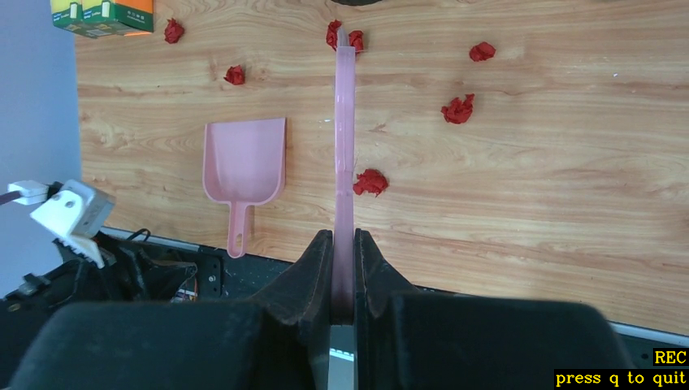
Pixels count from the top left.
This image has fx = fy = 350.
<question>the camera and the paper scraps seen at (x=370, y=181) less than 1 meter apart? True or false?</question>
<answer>true</answer>
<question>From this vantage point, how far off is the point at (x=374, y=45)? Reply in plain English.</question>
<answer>I'd estimate 0.447 meters.</answer>
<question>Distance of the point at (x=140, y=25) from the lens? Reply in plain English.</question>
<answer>The depth is 0.552 meters.</answer>
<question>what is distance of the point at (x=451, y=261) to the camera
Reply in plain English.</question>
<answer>0.443 meters or so.</answer>
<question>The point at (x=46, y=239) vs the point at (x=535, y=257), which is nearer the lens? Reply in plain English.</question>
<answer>It's the point at (x=535, y=257).</answer>
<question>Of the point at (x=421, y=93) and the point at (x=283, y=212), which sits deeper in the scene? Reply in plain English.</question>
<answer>The point at (x=283, y=212) is deeper.</answer>
